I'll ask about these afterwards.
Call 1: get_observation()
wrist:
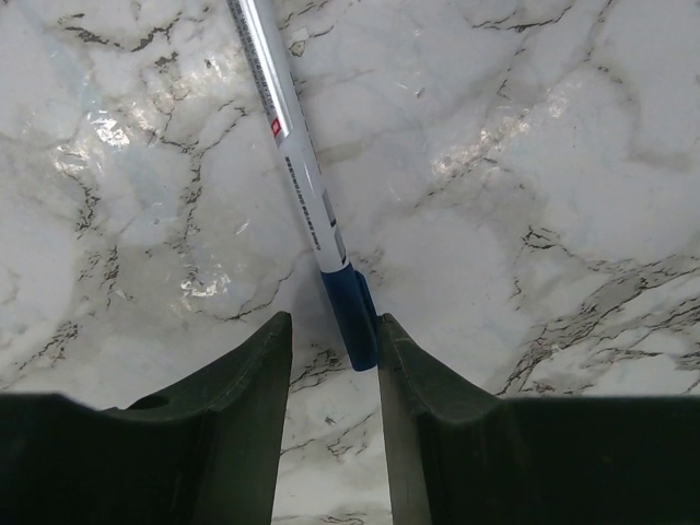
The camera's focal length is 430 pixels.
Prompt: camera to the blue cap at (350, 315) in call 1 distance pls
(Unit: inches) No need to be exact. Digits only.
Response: 6

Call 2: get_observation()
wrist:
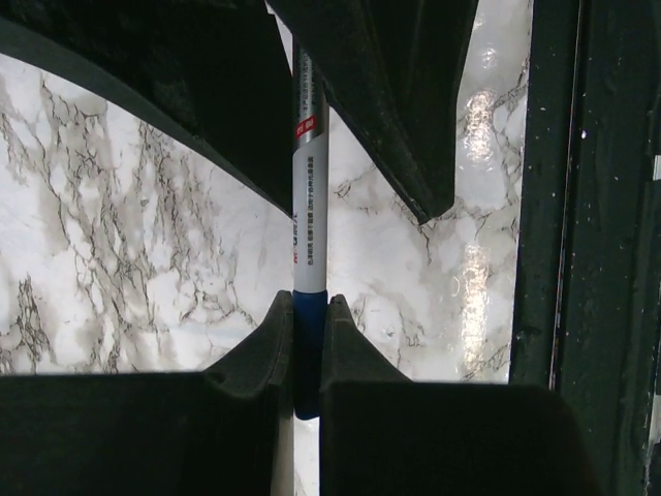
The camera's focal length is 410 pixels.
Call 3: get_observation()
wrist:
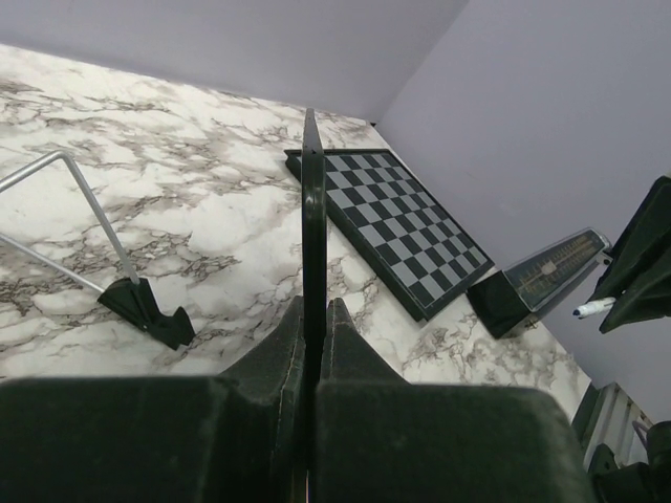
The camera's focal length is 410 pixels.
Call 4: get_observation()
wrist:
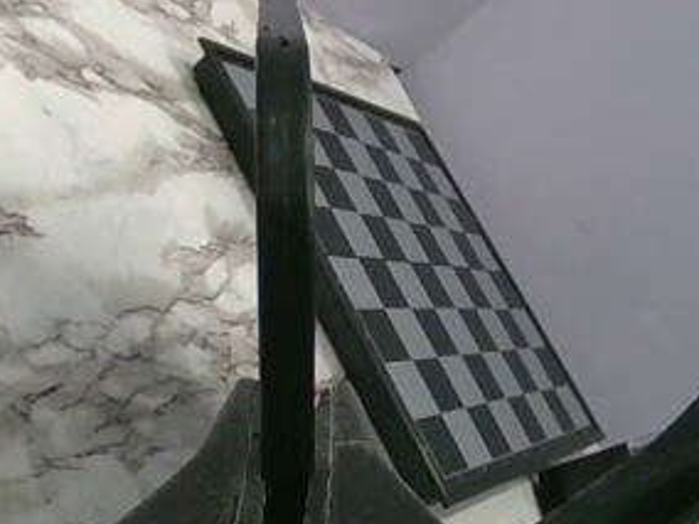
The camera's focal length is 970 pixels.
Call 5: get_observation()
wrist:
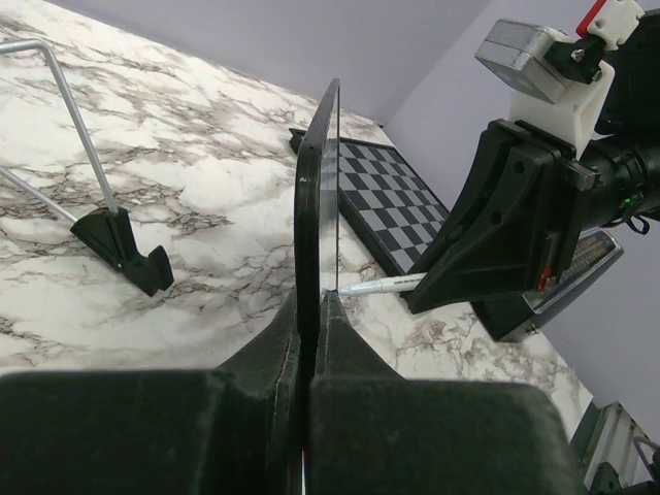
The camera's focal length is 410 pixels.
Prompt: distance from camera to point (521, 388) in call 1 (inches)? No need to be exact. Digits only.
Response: 7

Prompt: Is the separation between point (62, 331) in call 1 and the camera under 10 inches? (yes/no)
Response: Yes

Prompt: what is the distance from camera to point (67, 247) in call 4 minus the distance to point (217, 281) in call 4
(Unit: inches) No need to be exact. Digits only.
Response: -3

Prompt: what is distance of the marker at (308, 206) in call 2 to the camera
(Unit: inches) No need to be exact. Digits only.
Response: 4

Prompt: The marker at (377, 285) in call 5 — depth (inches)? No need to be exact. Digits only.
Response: 10

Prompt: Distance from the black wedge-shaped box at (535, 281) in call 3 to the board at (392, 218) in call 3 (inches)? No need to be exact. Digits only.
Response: 9

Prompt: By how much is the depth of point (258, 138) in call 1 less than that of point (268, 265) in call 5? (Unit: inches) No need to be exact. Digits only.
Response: 10

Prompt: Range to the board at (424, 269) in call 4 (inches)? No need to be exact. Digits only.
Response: 26

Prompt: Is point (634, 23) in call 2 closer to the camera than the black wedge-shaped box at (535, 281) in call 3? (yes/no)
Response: Yes

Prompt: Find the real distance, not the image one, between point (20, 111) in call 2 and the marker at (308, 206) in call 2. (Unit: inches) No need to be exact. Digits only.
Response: 13

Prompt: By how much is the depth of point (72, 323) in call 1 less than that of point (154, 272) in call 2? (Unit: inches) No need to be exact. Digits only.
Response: 6

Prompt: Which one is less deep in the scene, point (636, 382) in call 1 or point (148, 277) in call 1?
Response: point (148, 277) in call 1

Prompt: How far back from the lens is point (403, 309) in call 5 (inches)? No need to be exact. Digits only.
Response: 19

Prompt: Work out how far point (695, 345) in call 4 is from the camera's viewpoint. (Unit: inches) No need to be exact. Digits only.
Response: 33

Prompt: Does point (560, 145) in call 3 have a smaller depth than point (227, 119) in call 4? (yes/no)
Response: No

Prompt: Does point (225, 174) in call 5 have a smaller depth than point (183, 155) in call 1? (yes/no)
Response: No

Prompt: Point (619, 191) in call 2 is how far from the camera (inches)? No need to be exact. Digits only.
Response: 11

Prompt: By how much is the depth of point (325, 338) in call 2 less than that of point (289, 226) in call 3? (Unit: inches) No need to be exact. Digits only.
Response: 17

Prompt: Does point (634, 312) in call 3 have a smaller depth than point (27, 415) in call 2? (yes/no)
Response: No

